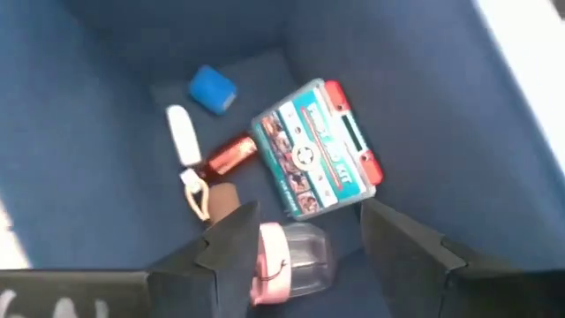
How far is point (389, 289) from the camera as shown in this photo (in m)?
0.084

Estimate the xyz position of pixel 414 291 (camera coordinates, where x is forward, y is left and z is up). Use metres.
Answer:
(0.071, -0.032, -0.032)

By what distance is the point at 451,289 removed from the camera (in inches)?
2.25

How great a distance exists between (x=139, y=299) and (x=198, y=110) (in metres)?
0.291

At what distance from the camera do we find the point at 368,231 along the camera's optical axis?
9.7 centimetres

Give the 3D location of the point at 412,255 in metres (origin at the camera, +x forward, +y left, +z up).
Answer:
(0.071, -0.032, -0.023)

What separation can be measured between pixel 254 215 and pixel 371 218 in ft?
0.127

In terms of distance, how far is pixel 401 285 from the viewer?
77 mm

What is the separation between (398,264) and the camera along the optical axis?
78mm

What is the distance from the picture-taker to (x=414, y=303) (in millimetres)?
71

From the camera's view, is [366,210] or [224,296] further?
[366,210]

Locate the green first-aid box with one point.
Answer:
[315,151]

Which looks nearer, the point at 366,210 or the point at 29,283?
the point at 29,283

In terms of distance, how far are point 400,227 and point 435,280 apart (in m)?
0.018

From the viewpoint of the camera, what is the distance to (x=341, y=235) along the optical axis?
1.064 feet

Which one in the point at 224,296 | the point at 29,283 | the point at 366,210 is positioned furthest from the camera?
the point at 366,210

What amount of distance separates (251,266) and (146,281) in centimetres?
5.8

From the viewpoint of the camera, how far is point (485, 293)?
0.161 feet
